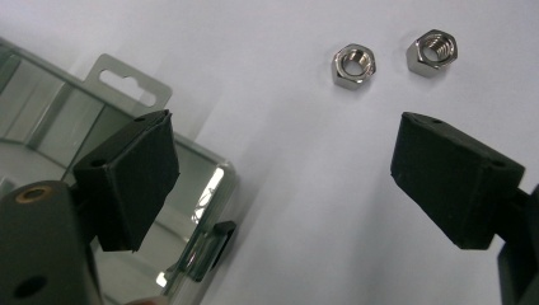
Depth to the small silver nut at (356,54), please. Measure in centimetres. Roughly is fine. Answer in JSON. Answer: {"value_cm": 15}
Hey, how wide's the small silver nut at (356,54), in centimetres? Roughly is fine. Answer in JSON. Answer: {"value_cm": 2}
